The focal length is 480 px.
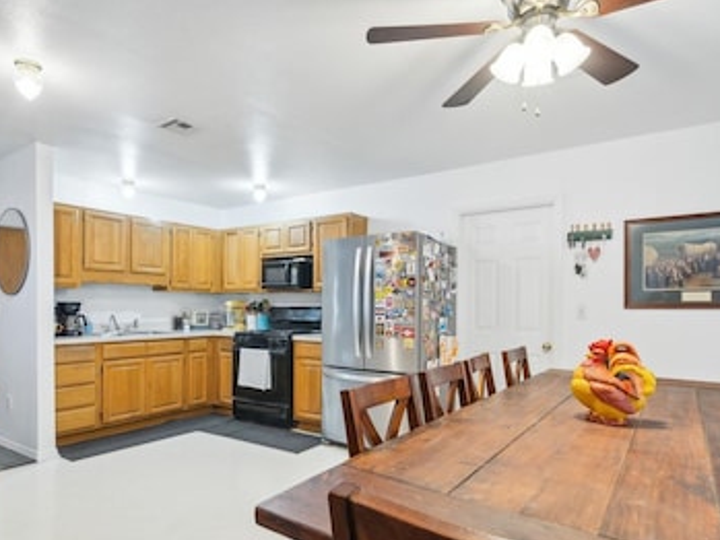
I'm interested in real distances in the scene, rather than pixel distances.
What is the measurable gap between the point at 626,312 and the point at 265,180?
10.3 feet

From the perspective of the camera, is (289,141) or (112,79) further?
(289,141)

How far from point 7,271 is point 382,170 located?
3144 millimetres

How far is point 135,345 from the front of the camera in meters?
4.26

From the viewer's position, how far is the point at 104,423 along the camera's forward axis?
396 cm

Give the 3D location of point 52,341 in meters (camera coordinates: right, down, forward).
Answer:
(-2.32, 0.55, 3.48)

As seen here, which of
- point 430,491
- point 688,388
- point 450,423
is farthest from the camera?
point 688,388

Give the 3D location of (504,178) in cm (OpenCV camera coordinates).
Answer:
(115, -72, 399)

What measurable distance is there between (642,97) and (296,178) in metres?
2.72

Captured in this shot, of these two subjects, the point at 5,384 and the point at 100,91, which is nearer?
the point at 100,91

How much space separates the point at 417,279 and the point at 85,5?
2.59m

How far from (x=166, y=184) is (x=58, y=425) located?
2343mm

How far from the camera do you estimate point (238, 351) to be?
187 inches

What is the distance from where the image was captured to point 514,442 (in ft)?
4.53

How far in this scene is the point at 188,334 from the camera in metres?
4.81

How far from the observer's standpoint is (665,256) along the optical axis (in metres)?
3.31

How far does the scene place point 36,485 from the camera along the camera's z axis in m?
2.87

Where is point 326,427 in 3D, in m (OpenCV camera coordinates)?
(-0.29, 1.36, 3.98)

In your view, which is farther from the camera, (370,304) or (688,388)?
(370,304)

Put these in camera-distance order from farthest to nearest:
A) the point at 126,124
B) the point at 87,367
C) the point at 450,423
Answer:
the point at 87,367, the point at 126,124, the point at 450,423

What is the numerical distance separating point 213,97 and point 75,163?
6.48ft

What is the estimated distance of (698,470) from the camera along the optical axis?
3.83 feet

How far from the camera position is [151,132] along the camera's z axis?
3.28 meters
